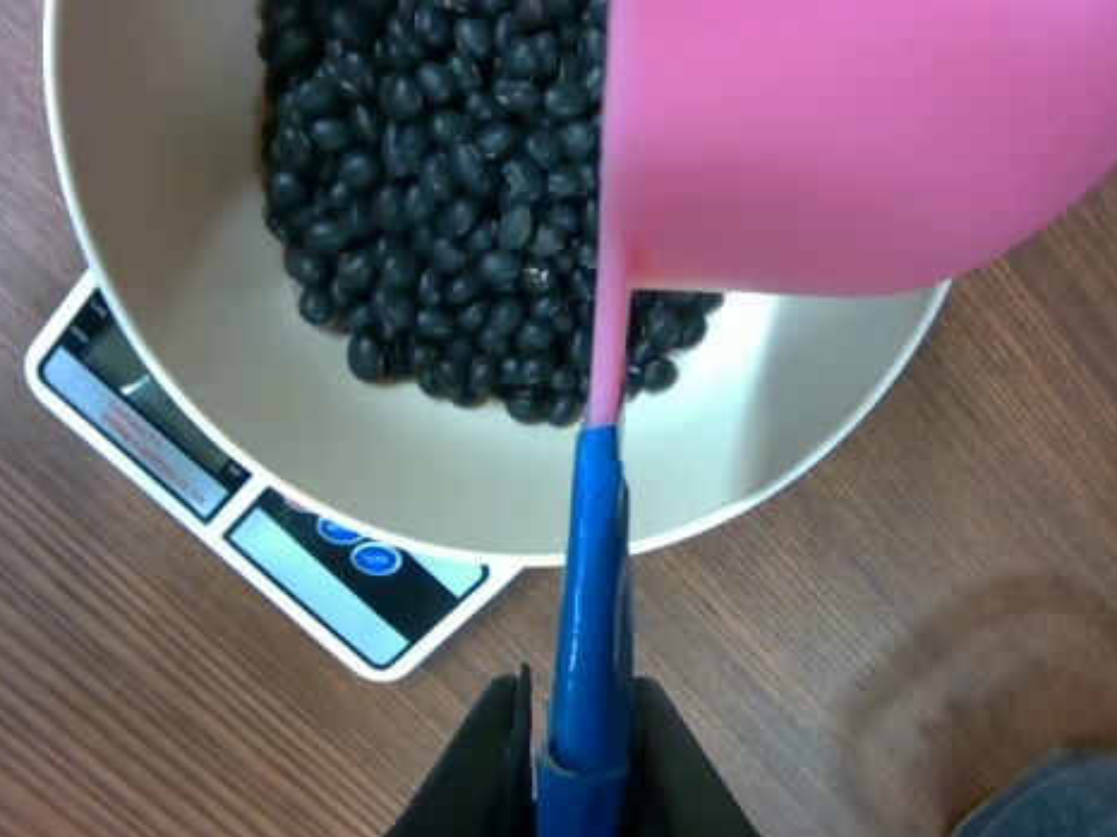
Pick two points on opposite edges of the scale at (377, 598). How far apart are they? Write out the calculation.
Physical size ≈ 15.4 cm
Edges: (34, 341), (454, 631)
Size in the image = √((454 - 34)² + (631 - 341)²) = 510 px
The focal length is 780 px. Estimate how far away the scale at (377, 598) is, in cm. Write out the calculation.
Depth = focal length · physical size / size in the image = 780 · 15.4 / 510 = 23.6 cm
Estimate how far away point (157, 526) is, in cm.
26.1
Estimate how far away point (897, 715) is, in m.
0.281
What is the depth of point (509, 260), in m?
0.183
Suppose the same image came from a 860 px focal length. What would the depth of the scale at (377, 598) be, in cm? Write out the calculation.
Depth = focal length · physical size / size in the image = 860 · 15.4 / 510 = 26.0 cm
